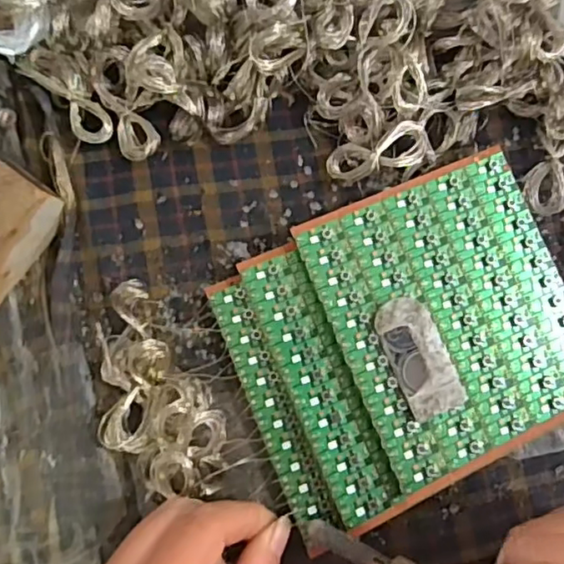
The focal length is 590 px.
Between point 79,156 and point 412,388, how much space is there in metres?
0.191

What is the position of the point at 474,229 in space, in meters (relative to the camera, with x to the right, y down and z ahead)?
(0.089, -0.024, 0.262)

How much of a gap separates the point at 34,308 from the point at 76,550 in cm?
10.7

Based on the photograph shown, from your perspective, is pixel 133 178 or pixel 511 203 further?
pixel 133 178

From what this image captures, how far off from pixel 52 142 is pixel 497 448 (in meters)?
0.243

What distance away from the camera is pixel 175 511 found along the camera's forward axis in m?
0.244

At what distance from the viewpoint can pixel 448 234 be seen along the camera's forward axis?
26.1 centimetres

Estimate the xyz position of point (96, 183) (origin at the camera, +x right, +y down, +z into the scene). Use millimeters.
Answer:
(-87, -48, 298)

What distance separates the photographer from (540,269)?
0.852ft

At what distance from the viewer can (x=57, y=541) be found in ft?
0.936

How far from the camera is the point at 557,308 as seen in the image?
0.257m

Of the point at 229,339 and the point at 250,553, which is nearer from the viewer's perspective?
the point at 250,553

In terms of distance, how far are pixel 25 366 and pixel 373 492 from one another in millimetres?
166

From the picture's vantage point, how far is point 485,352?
10.07 inches

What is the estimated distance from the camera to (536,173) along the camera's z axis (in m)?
0.280

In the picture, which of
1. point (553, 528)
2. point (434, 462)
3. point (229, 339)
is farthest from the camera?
point (229, 339)

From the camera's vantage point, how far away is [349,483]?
259mm

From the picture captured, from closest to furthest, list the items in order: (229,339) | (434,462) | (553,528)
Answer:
(553,528) < (434,462) < (229,339)

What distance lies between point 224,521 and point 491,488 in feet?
0.412

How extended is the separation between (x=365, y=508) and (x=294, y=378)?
63mm

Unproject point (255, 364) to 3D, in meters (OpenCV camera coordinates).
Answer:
(-0.010, 0.036, 0.275)

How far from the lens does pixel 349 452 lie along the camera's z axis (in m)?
0.260

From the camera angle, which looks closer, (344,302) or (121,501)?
(344,302)
